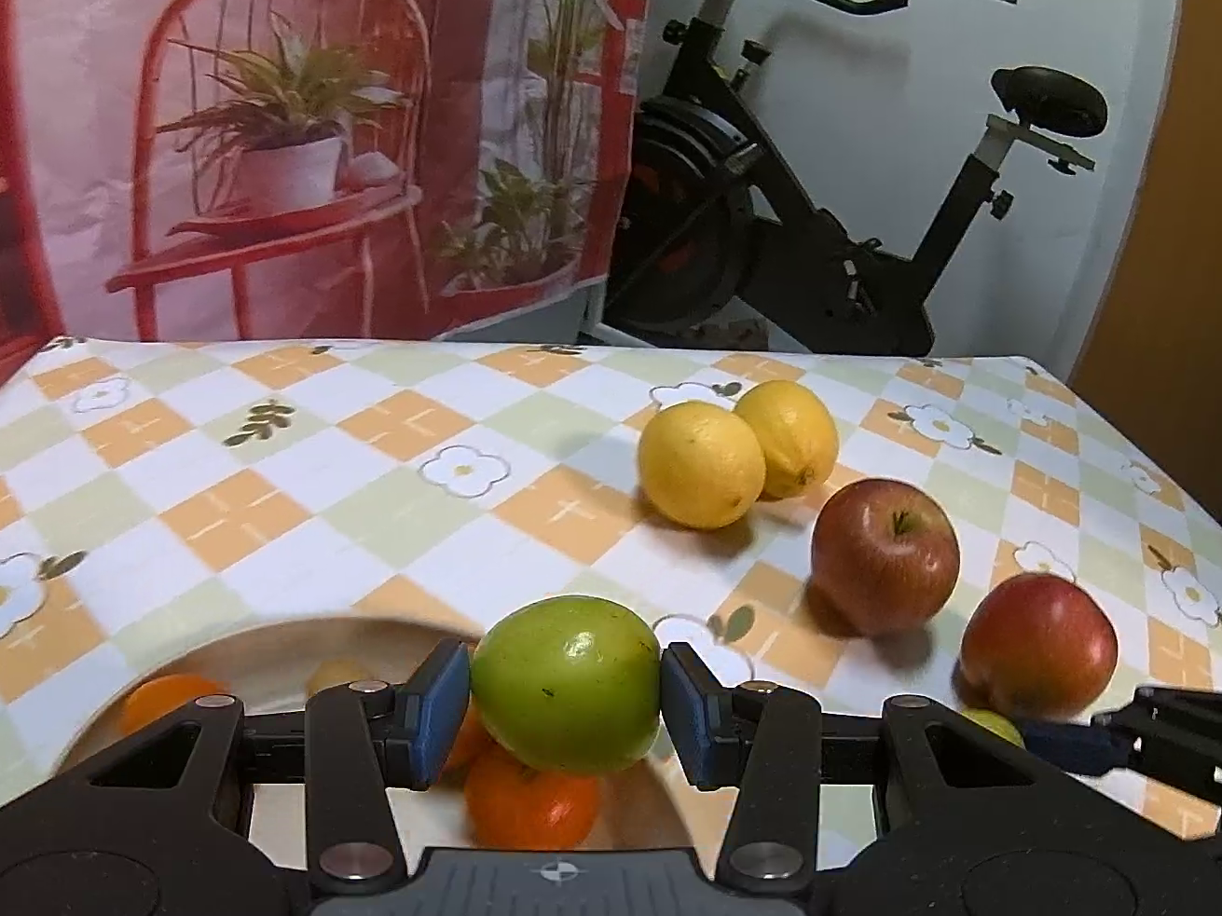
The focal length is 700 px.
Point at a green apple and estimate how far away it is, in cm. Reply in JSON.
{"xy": [566, 670], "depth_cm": 14.0}
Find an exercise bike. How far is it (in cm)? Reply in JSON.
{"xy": [695, 246], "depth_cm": 134.0}
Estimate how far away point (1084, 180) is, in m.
0.996
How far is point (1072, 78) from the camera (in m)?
0.692
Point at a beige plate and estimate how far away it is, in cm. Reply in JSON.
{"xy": [271, 666], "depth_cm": 21.6}
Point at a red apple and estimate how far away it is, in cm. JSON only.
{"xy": [887, 561], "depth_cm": 24.6}
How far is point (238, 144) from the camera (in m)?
0.651
